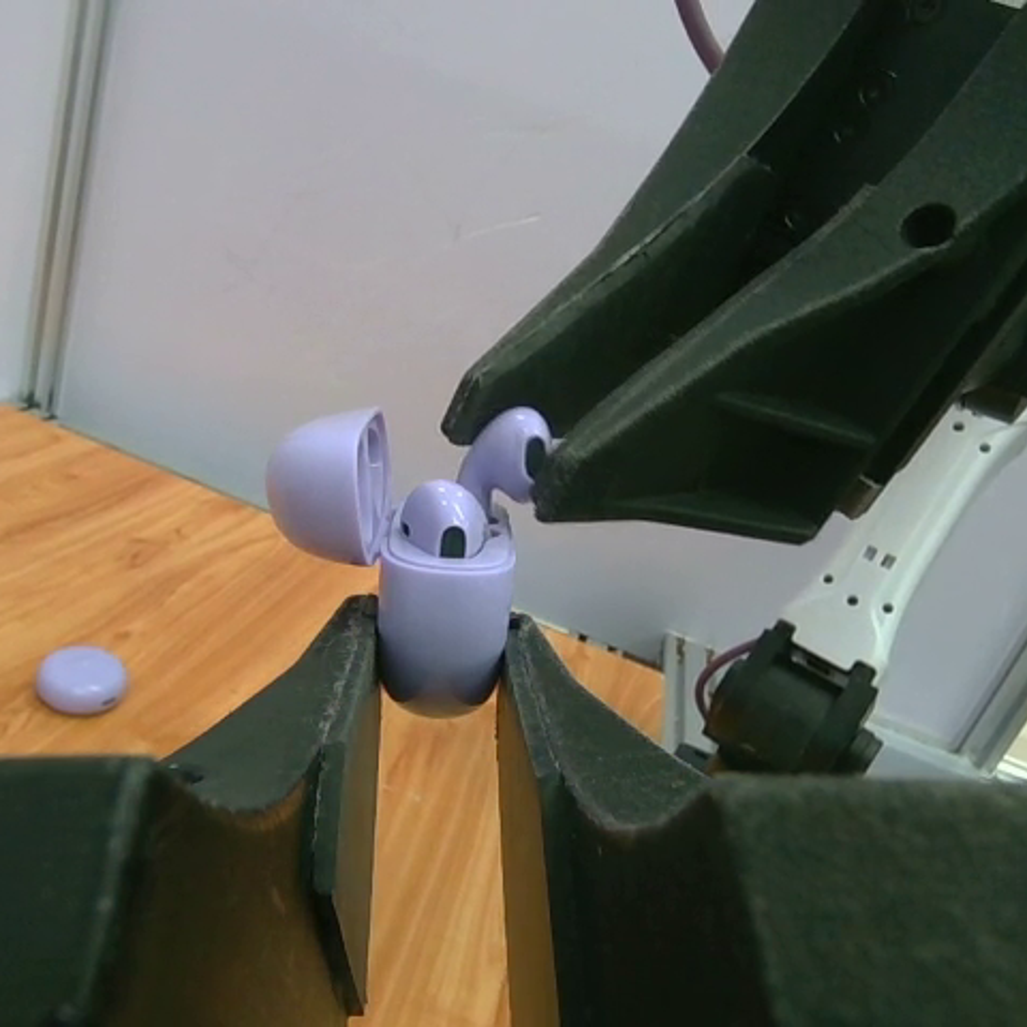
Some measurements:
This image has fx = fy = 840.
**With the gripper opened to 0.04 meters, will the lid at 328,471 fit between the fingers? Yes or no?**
Yes.

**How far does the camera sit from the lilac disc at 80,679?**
It's roughly 47.1 centimeters from the lens.

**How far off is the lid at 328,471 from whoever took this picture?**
About 12.0 centimeters.

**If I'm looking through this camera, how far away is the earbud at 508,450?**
It's roughly 13.1 centimeters from the lens.

